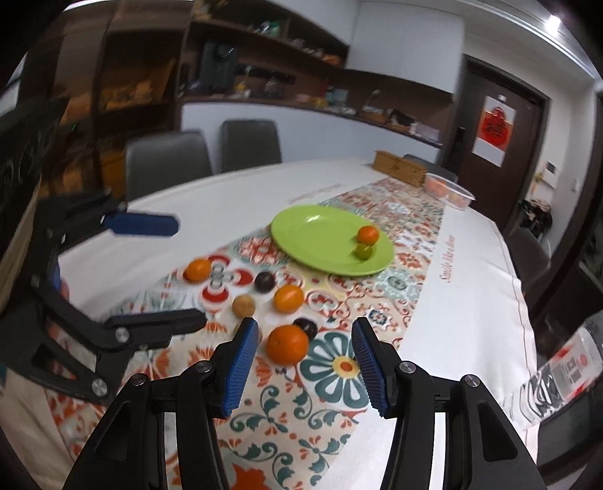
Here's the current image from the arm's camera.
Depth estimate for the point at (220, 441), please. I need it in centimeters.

14

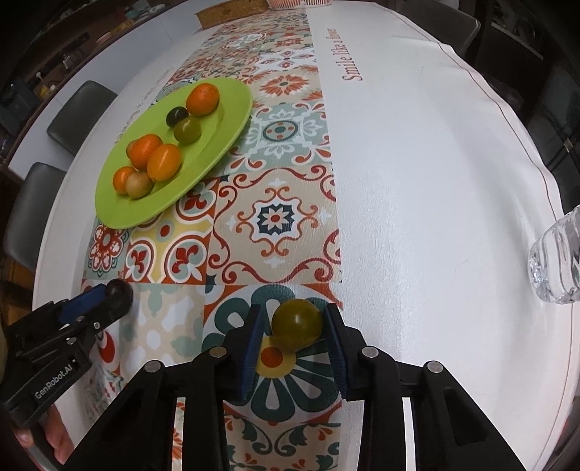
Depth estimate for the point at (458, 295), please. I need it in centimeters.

12

